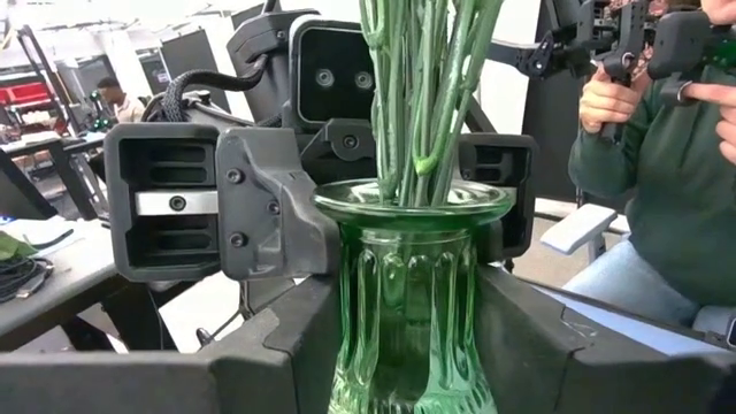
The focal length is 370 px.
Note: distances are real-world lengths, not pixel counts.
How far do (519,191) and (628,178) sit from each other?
0.847 m

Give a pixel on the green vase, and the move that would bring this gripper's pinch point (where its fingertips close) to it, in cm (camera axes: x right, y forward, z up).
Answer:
(411, 311), offset (-0.1, -2.3, -0.4)

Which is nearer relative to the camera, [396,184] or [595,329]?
[595,329]

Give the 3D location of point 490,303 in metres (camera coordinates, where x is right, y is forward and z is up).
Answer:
(0.028, 0.087, -0.021)

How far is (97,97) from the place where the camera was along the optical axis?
3.500 metres

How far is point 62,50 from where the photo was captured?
11.238ft

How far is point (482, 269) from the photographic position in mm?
96

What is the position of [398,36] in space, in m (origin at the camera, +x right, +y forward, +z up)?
(0.006, 0.084, 0.039)

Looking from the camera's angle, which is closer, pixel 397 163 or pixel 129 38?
pixel 397 163

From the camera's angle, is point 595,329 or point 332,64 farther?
point 332,64

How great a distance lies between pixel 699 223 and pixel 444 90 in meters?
1.013

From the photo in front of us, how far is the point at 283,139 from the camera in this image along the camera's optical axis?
0.440ft

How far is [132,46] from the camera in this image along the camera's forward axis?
3594 millimetres

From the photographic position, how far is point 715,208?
764 mm

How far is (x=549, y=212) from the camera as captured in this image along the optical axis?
7.938 feet

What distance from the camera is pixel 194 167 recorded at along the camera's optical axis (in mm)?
141

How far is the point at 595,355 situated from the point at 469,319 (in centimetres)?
3.6

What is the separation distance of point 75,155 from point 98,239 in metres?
2.765
